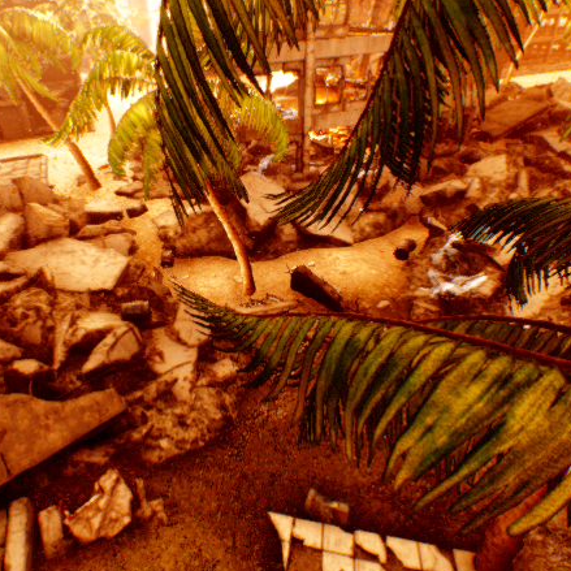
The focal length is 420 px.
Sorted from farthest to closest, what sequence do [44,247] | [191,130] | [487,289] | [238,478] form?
[44,247], [487,289], [238,478], [191,130]

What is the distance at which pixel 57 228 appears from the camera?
14743mm

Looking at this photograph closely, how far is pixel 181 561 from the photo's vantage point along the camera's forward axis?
7.71 meters

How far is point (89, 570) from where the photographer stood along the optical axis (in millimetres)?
7375

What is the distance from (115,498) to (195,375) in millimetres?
3684

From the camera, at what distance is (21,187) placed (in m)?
16.7

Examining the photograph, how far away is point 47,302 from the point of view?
1197cm

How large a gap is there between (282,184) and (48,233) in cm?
998

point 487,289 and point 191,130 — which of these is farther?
point 487,289

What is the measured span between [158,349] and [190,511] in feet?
14.2

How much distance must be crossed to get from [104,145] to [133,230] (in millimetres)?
17845

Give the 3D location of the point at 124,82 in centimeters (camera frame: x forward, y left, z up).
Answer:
(1018, 431, 542)

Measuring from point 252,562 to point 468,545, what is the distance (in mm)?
4022

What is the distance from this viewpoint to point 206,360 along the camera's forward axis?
11.8 m

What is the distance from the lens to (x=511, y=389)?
1449 mm

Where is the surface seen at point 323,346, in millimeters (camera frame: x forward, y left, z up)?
(12636, -1016, -1716)

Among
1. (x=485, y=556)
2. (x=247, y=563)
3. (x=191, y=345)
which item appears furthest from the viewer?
(x=191, y=345)

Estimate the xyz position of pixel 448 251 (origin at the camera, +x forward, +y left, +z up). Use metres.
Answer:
(14.93, -5.43, 1.25)

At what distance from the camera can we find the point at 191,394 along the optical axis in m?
10.8

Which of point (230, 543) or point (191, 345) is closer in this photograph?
point (230, 543)

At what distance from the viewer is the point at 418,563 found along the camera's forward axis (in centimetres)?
807

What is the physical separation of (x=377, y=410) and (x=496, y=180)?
19.1 metres
